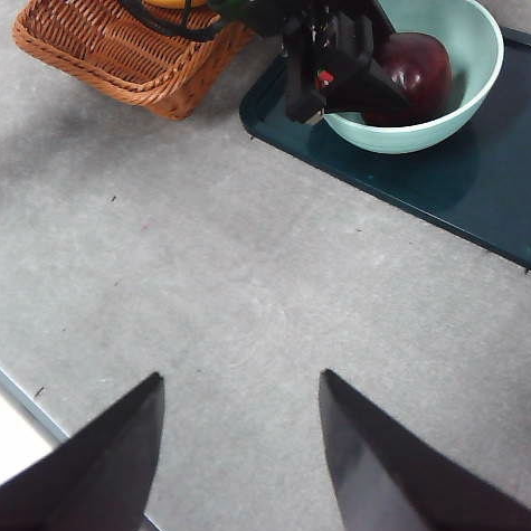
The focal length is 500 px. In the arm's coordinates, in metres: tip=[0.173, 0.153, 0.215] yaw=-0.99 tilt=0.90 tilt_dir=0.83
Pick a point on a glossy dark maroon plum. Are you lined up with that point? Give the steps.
Glossy dark maroon plum: pixel (415, 58)
Where the gripper would land if lowered straight down: (339, 474)
Offset right in the picture ≈ 0.074 m
Offset up in the picture ≈ 0.230 m
Picture right, in the arm's axes = (cos(yaw), sin(yaw)) = (cos(-0.99), sin(-0.99)) = (0.549, -0.836)
Picture up, in the arm's axes = (-sin(yaw), cos(yaw)) = (0.836, 0.549)
Move = offset right · picture right + offset up · picture up = 0.074 · (0.549, -0.836) + 0.230 · (0.836, 0.549) = (0.233, 0.064) m
New position = tip + move = (0.173, 0.153) + (0.233, 0.064) = (0.406, 0.217) m
Length of the move = √(0.233² + 0.064²) = 0.242 m
Lined up (within 0.02 m)? 0.242 ≥ 0.02, so no
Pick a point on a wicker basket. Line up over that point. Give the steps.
Wicker basket: pixel (92, 39)
Where the gripper would land if lowered straight down: (339, 474)
Offset right in the picture ≈ -0.193 m
Offset up in the picture ≈ 0.379 m
Picture right, in the arm's axes = (cos(yaw), sin(yaw)) = (cos(-0.99), sin(-0.99)) = (0.549, -0.836)
Picture up, in the arm's axes = (-sin(yaw), cos(yaw)) = (0.836, 0.549)
Move = offset right · picture right + offset up · picture up = -0.193 · (0.549, -0.836) + 0.379 · (0.836, 0.549) = (0.211, 0.369) m
New position = tip + move = (0.173, 0.153) + (0.211, 0.369) = (0.384, 0.522) m
Length of the move = √(0.211² + 0.369²) = 0.425 m
Lined up to begin with (within 0.02 m)? 0.425 ≥ 0.02, so no
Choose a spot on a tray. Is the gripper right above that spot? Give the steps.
Tray: pixel (504, 185)
Where the gripper would land if lowered straight down: (339, 474)
Offset right in the picture ≈ 0.121 m
Offset up in the picture ≈ 0.171 m
Picture right, in the arm's axes = (cos(yaw), sin(yaw)) = (cos(-0.99), sin(-0.99)) = (0.549, -0.836)
Picture up, in the arm's axes = (-sin(yaw), cos(yaw)) = (0.836, 0.549)
Move = offset right · picture right + offset up · picture up = 0.121 · (0.549, -0.836) + 0.171 · (0.836, 0.549) = (0.209, -0.007) m
New position = tip + move = (0.173, 0.153) + (0.209, -0.007) = (0.382, 0.146) m
Length of the move = √(0.209² + (-0.007)²) = 0.209 m
Lined up (within 0.02 m)? 0.209 ≥ 0.02, so no
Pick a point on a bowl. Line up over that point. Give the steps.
Bowl: pixel (460, 22)
Where the gripper would land if lowered straight down: (339, 474)
Offset right in the picture ≈ 0.108 m
Offset up in the picture ≈ 0.269 m
Picture right, in the arm's axes = (cos(yaw), sin(yaw)) = (cos(-0.99), sin(-0.99)) = (0.549, -0.836)
Picture up, in the arm's axes = (-sin(yaw), cos(yaw)) = (0.836, 0.549)
Move = offset right · picture right + offset up · picture up = 0.108 · (0.549, -0.836) + 0.269 · (0.836, 0.549) = (0.284, 0.057) m
New position = tip + move = (0.173, 0.153) + (0.284, 0.057) = (0.457, 0.210) m
Length of the move = √(0.284² + 0.057²) = 0.290 m
Lined up to begin with (within 0.02 m)? 0.290 ≥ 0.02, so no
